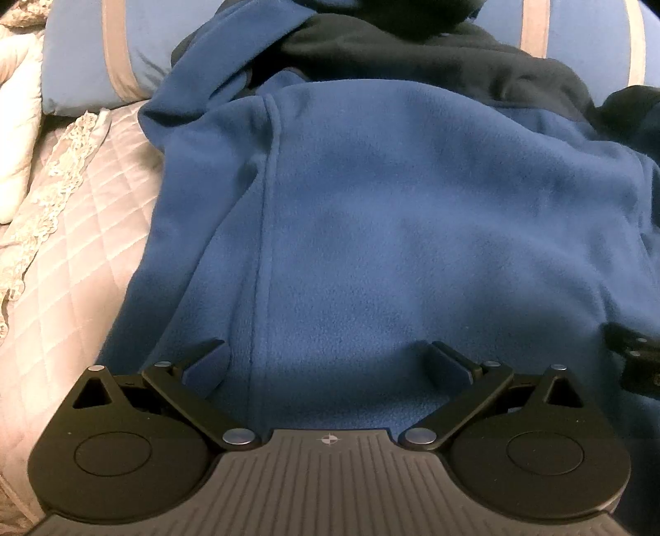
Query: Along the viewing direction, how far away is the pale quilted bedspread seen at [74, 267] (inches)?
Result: 7.9 in
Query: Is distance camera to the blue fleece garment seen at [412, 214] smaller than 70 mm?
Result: no
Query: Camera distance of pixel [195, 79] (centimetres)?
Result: 20.1 cm
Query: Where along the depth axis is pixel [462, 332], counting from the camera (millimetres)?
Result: 146 mm
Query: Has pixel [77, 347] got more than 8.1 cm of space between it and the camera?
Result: yes
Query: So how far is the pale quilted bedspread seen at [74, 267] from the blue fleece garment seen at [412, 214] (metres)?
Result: 0.280 m
